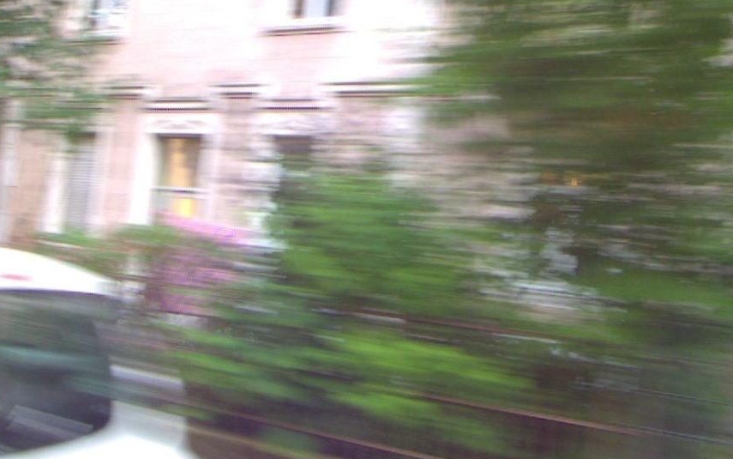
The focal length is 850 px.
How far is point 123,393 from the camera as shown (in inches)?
131

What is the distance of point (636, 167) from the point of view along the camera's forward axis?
17.2 feet

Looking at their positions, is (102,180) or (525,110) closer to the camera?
(525,110)

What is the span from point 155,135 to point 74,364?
11058 millimetres

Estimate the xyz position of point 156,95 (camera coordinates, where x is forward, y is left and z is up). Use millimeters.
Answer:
(14139, 3570, 2149)

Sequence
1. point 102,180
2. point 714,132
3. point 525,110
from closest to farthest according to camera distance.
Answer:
point 714,132 < point 525,110 < point 102,180

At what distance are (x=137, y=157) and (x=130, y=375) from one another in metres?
11.4

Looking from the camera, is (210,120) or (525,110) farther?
(210,120)

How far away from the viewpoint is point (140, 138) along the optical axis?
14206 millimetres

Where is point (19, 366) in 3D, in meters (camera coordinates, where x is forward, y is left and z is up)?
(3.60, 1.55, -0.58)

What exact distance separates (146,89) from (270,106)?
260 centimetres

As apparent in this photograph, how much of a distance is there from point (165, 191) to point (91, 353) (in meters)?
11.0

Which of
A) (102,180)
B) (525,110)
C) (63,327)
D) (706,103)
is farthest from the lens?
(102,180)

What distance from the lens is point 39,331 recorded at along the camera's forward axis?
288cm

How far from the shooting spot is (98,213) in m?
14.4

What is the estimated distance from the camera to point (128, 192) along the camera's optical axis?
14.2m

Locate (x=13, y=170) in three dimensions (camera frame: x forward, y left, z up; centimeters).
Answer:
(1550, 668, 109)

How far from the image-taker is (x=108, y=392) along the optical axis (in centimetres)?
333

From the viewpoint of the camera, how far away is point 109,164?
1445 cm

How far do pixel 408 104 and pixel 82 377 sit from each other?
3.18 metres

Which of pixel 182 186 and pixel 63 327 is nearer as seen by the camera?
pixel 63 327

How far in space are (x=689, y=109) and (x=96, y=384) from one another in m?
3.19

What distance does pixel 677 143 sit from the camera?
4.18m
